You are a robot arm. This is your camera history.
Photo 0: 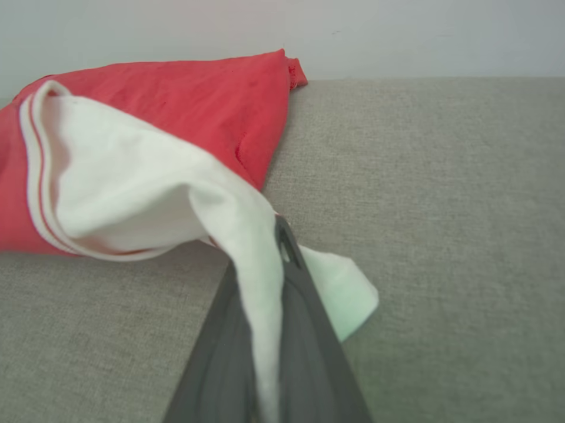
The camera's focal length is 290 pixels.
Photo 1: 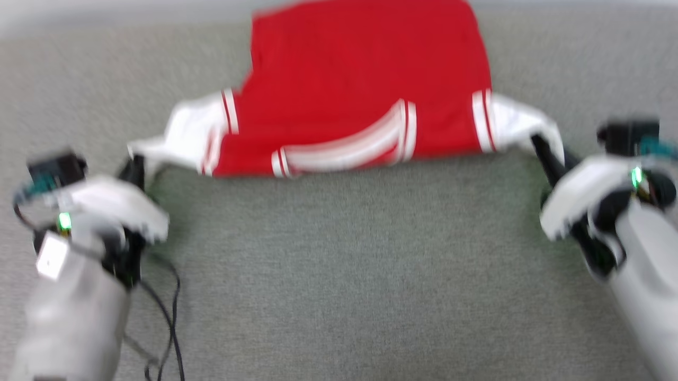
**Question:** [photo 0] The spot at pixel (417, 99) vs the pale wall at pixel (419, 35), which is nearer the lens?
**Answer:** The spot at pixel (417, 99), by the look of it.

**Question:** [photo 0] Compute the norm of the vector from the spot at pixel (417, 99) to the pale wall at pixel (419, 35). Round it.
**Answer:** That's roughly 0.18 m.

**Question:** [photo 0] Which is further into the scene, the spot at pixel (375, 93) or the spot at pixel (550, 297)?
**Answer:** The spot at pixel (375, 93) is the farther one.

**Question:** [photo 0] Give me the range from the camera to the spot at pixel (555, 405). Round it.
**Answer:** Close to 0.12 m.

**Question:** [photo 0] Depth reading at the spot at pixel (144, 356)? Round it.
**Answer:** About 0.14 m from the camera.

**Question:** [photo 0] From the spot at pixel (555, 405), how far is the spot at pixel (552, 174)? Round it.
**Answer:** 0.14 m

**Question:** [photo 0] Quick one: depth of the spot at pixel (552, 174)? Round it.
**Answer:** It's about 0.19 m away.

